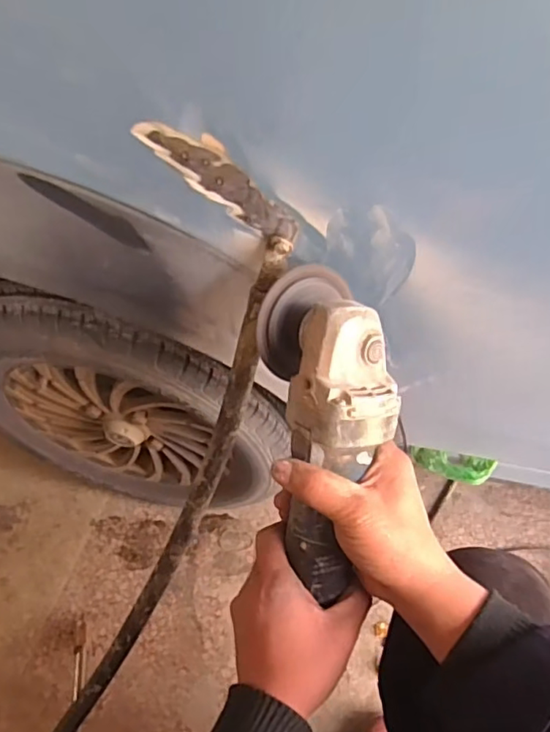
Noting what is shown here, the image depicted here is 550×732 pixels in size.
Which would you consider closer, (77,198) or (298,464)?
(298,464)

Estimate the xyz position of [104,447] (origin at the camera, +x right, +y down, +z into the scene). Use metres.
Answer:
(-0.268, 0.132, 0.929)

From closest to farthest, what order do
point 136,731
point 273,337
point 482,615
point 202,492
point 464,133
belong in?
point 482,615
point 273,337
point 202,492
point 136,731
point 464,133

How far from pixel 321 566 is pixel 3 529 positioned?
0.816 metres

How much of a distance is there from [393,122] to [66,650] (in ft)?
3.304

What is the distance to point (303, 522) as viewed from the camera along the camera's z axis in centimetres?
41.3

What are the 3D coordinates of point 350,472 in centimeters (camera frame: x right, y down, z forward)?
(5.3, 7.5, 39.6)

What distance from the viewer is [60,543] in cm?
100.4

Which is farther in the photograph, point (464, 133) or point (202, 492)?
point (464, 133)

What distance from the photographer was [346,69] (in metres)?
0.979

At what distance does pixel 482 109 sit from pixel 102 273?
0.708m

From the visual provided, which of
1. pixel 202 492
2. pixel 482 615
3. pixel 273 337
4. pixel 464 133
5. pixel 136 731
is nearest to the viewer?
pixel 482 615

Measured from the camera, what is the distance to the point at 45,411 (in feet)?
2.812

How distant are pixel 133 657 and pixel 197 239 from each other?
691mm

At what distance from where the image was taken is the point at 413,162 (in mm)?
1039

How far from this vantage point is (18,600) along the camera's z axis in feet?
3.112

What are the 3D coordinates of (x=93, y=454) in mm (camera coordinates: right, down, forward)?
(-290, 144, 943)

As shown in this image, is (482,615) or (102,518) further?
(102,518)

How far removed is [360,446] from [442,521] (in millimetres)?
618

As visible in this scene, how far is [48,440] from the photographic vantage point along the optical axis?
921 millimetres

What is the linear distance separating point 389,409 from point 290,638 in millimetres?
180

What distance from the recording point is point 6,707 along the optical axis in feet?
2.799

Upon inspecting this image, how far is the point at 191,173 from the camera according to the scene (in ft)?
1.343
